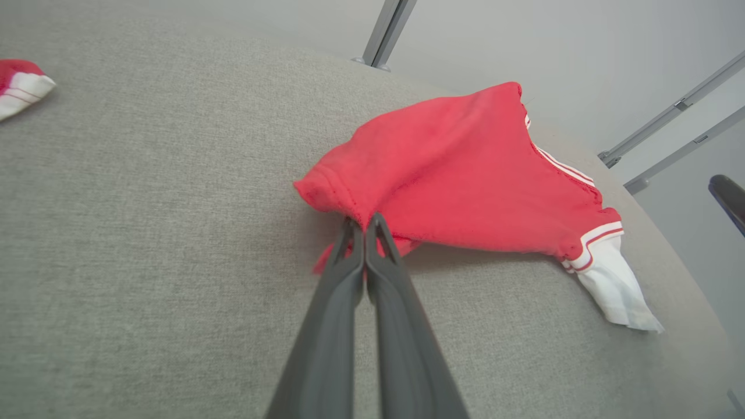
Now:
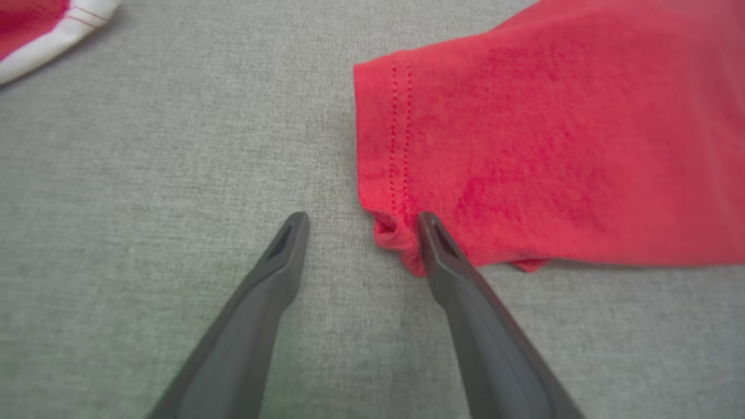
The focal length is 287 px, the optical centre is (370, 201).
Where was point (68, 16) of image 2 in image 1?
[8, 94]
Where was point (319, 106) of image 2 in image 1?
[215, 174]
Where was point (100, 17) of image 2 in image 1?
[36, 96]
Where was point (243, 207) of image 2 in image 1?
[161, 240]
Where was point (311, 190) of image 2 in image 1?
[209, 228]
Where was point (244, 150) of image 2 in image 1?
[161, 202]
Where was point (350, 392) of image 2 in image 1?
[232, 343]
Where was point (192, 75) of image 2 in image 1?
[118, 148]
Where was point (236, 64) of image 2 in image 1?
[152, 141]
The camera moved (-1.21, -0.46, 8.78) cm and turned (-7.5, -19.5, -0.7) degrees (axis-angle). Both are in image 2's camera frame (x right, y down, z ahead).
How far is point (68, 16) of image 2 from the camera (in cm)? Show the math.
Same point in image 1: (8, 94)
Lens distortion: too large to triangulate
Estimated depth ≈ 12.5 cm
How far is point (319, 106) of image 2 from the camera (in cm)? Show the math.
Same point in image 1: (215, 174)
Lens distortion: small
Without the rotation = (215, 174) rotated by (7.5, 19.5, 0.7) degrees = (324, 139)
Disparity in y = 139 − 106 = 33 px
Pixels from centre = 139 − 201 = -62 px
Depth = (focal length × move down − pixels from centre × move ahead) ÷ disparity = (287 × (-0.46) − (-62) × 8.78) ÷ 33 = (-132.02 − (-544.36)) ÷ 33 = 412.34 ÷ 33 = 12.5 cm
